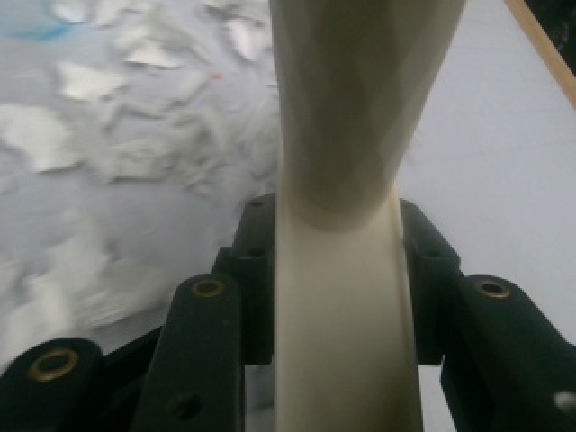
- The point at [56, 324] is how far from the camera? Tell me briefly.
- Approximately 11.8 cm.
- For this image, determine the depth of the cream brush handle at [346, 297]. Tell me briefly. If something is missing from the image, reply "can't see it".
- Maybe 7.9 cm.
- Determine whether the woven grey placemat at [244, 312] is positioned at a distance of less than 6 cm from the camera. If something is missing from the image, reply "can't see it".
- can't see it
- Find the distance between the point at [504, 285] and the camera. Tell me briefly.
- 7.2 cm or so.
